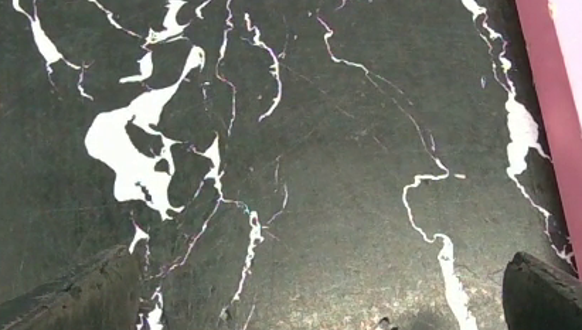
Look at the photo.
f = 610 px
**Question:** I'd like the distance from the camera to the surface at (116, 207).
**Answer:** 0.183m

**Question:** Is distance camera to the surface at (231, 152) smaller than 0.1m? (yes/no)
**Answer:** no

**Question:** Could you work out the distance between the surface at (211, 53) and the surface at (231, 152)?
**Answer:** 0.036m

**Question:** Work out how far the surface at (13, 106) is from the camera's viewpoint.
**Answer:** 0.192m

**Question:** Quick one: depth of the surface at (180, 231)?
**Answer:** 0.181m

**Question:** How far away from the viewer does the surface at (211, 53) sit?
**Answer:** 0.204m

